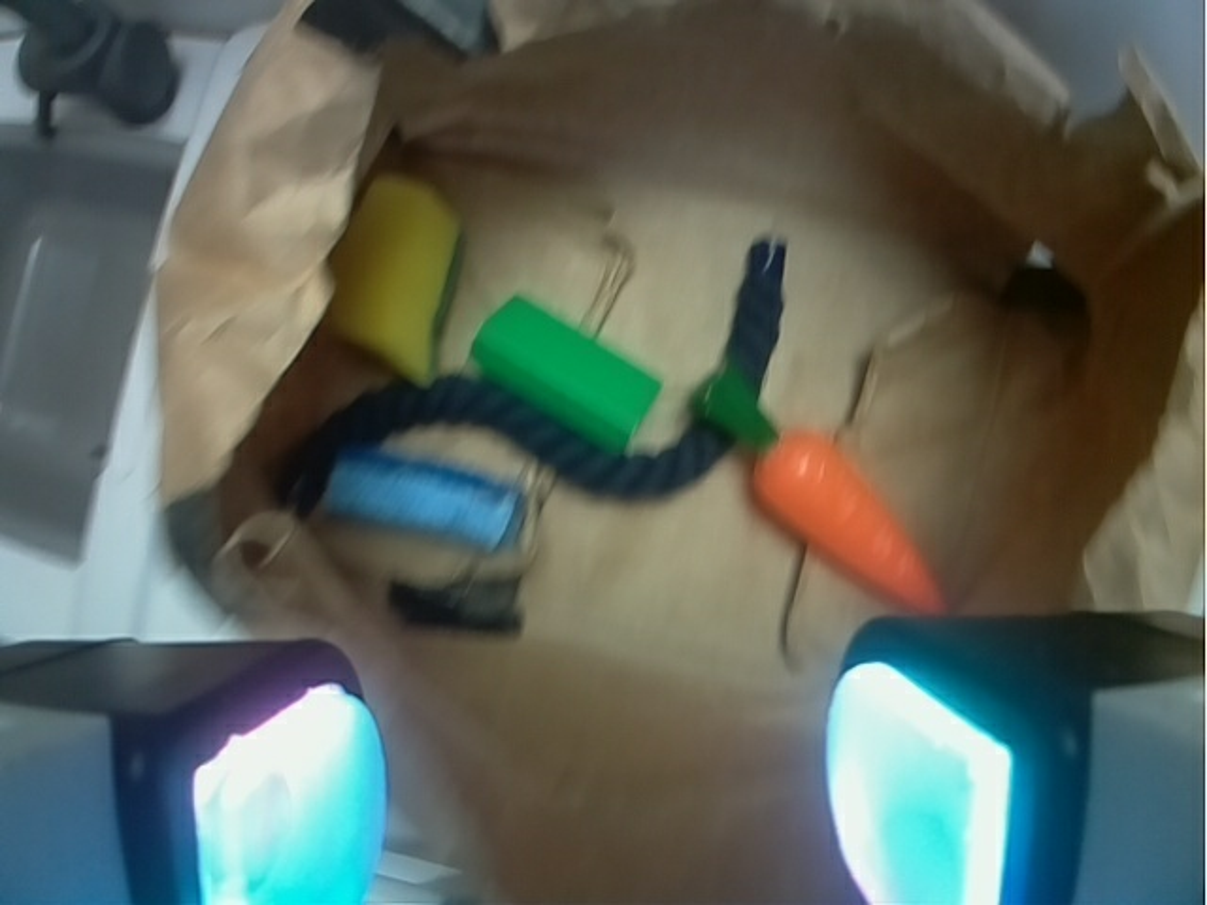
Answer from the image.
1. Which way should the camera pan to push the carrot further from the centre of the view, right or left?
Options: left | right
left
2. If the arm must stay on the far side of the green block seen at 538,357 from the carrot, which side of the green block seen at 538,357 should it be on, left or right?
Options: left | right
left
